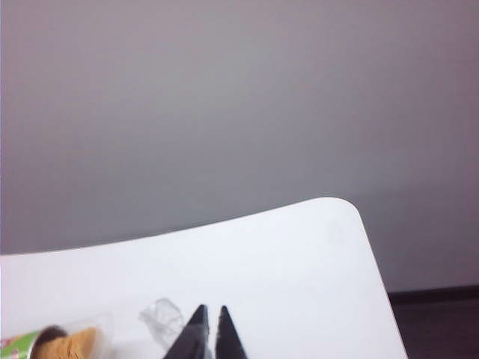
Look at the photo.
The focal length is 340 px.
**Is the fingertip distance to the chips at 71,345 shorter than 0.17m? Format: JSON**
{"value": false}

